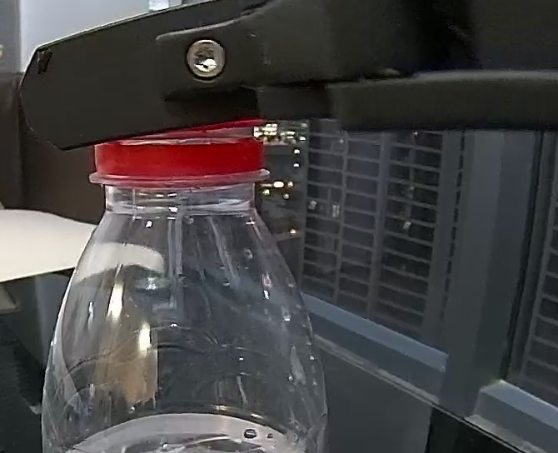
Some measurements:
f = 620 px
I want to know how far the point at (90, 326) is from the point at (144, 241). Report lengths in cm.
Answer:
1.8 centimeters
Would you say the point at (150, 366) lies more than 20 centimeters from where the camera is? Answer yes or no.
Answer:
no
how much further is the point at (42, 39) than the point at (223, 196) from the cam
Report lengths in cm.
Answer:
141.8 centimeters
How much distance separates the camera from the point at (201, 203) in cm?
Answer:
11.1 centimeters
